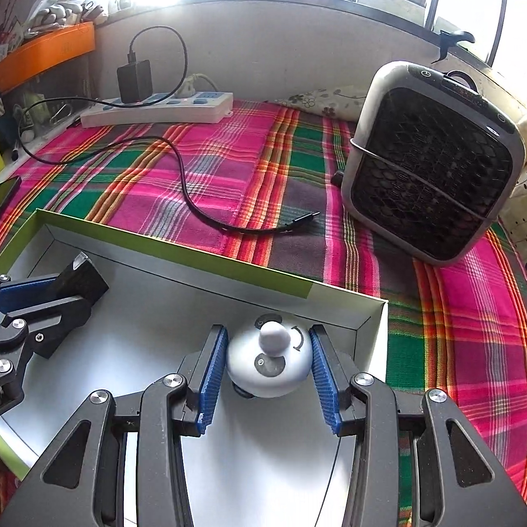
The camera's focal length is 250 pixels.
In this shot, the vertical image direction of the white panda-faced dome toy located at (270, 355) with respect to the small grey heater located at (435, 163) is down.
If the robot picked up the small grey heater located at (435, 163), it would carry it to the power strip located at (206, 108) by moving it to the left in the frame.
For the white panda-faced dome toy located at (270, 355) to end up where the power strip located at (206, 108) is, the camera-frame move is 7.6 centimetres left, 23.8 centimetres up and 16.8 centimetres forward.
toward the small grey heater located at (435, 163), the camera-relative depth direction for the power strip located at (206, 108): closer
